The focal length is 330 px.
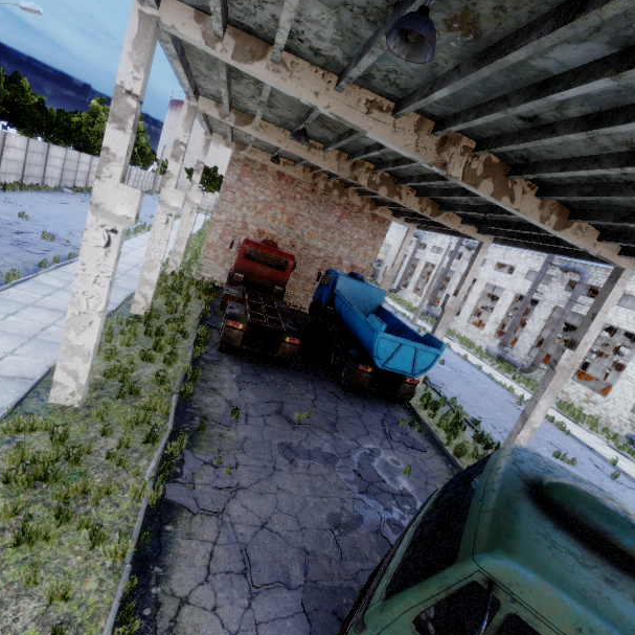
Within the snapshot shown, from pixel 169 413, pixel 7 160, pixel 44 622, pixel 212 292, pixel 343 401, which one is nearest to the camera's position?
pixel 44 622

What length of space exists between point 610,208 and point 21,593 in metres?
12.4

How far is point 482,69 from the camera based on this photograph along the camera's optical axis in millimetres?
4277

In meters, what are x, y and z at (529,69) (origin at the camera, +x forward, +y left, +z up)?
(4.46, -2.87, 3.34)

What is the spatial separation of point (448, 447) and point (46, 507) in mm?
11410

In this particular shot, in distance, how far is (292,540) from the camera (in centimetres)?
631

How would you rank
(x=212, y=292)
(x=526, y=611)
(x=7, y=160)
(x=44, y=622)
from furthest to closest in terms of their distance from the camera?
(x=7, y=160) > (x=212, y=292) > (x=44, y=622) > (x=526, y=611)

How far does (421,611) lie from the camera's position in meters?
2.88

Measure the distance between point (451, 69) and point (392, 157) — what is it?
251 inches

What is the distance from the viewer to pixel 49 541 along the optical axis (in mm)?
4850

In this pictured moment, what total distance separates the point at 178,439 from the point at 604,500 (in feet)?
24.1

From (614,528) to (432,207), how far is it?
1292cm

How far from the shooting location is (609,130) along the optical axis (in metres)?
4.76

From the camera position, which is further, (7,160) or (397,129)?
(7,160)

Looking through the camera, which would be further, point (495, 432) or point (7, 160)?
point (7, 160)

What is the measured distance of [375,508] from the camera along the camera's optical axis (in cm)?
787

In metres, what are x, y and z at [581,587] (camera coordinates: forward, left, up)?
(2.52, -1.97, -2.02)

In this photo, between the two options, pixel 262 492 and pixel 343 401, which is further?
pixel 343 401

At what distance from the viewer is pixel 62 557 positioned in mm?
4733

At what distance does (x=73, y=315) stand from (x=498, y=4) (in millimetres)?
8247

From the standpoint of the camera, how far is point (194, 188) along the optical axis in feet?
59.1

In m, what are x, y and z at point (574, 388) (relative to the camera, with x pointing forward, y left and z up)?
(26.85, -20.69, -5.71)

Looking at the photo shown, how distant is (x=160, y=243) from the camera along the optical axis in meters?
12.1
